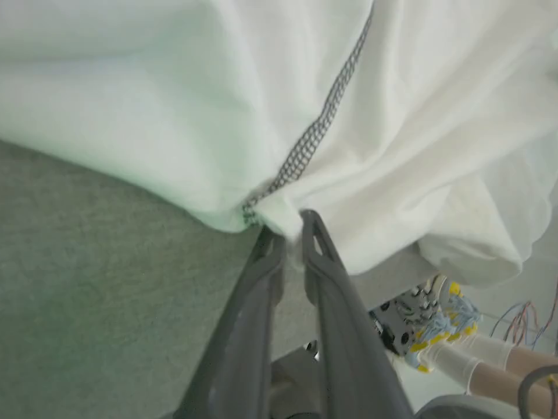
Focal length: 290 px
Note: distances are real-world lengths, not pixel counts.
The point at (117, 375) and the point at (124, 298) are 3.0 centimetres apart.
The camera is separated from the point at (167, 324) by 10.3 centimetres.
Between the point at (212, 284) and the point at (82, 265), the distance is 4.2 centimetres.
